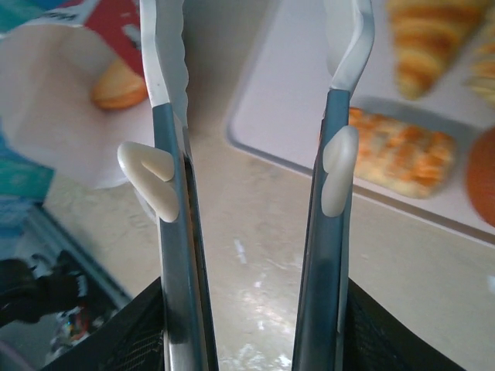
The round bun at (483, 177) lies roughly 212 mm from the fingertips.
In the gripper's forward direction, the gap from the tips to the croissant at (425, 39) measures 217 mm.
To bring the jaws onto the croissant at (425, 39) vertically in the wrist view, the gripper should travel 63 mm up.
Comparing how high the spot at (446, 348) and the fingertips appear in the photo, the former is lower.
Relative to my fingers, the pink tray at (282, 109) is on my right.
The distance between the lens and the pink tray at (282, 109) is 367 mm.
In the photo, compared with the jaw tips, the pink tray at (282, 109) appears higher.
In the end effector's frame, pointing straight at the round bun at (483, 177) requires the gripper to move down.
